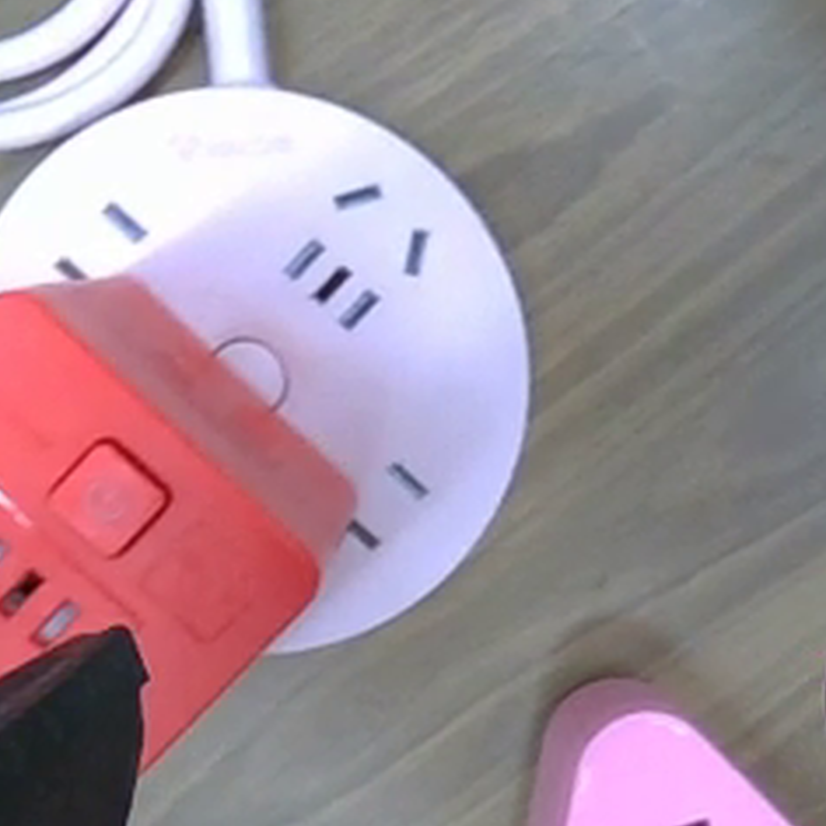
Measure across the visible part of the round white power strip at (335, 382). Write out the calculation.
True size ≈ 9.6 cm
Edges: (95, 123), (478, 536)
Apparent size = √((478 − 95)² + (536 − 123)²) = 563 px
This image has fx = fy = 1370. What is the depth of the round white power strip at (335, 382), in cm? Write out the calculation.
Depth = focal length × true size ÷ apparent size = 1370 × 9.6 ÷ 563 = 23.4 cm
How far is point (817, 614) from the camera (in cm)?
28.3
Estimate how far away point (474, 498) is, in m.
0.245
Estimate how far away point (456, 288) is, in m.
0.239
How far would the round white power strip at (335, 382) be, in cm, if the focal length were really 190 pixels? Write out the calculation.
Depth = focal length × true size ÷ apparent size = 190 × 9.6 ÷ 563 = 3.2 cm
